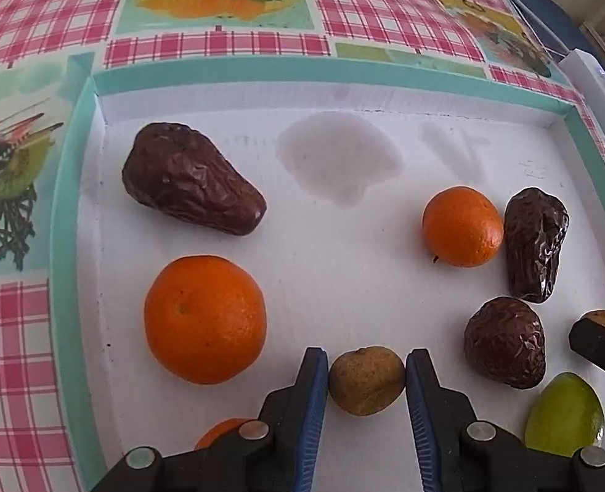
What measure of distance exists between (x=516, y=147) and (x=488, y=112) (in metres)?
0.030

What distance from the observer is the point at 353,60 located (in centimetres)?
15.8

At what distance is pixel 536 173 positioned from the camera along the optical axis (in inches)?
8.03

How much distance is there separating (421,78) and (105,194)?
6.19 inches

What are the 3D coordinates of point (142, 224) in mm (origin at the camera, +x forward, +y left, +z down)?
(138, 63, -8)

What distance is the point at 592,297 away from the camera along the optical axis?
0.592ft

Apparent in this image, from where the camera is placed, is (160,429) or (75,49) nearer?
(160,429)

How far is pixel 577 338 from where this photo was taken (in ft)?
0.508

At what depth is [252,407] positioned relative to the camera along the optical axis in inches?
4.84

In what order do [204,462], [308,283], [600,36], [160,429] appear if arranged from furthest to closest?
1. [600,36]
2. [308,283]
3. [160,429]
4. [204,462]

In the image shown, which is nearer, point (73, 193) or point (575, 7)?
point (73, 193)

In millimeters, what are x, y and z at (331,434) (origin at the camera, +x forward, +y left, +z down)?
(125, -9, 68)

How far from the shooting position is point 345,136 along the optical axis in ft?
0.575

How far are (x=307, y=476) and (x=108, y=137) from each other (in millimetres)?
151

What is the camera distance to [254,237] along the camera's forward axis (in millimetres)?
147

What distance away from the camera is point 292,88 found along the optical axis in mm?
165

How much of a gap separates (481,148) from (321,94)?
0.327 feet
